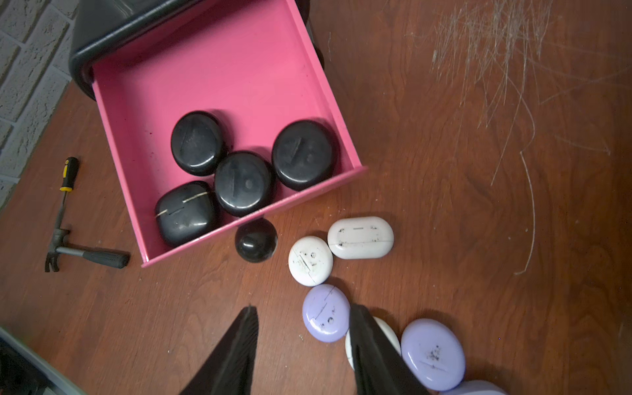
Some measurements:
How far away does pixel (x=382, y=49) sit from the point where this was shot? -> 0.305 m from the camera.
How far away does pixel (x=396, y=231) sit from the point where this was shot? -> 0.240 m from the camera.
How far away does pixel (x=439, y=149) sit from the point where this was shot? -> 0.251 m from the camera.
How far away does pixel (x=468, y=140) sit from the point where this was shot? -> 0.245 m from the camera.
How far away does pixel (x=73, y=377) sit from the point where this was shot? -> 0.303 m from the camera.
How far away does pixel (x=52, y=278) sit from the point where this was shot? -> 0.358 m from the camera.
